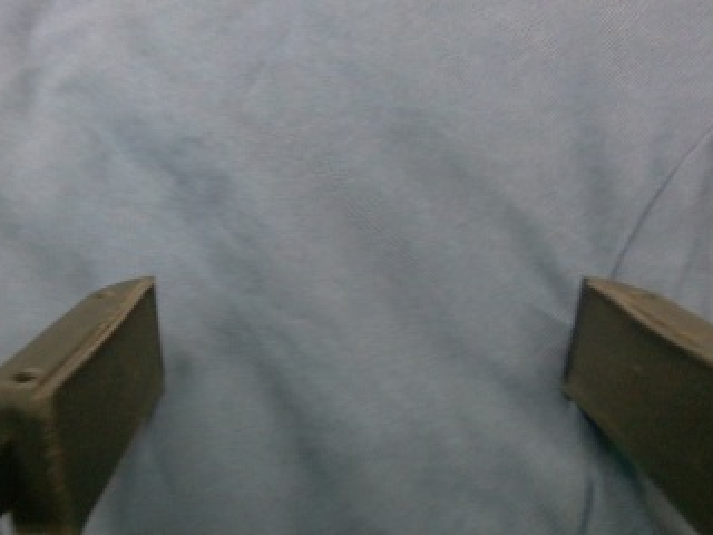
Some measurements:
For the surface at (217, 270) and the surface at (359, 132), which is farther from the camera?
surface at (359, 132)
Find the real distance, not the image one, between the surface at (466, 353) and the surface at (186, 217). Give it in millimetres. Digits only.
80
How far does the surface at (466, 353) lie from the point of view of this shot? Give it in millimetres. Digits only.
105
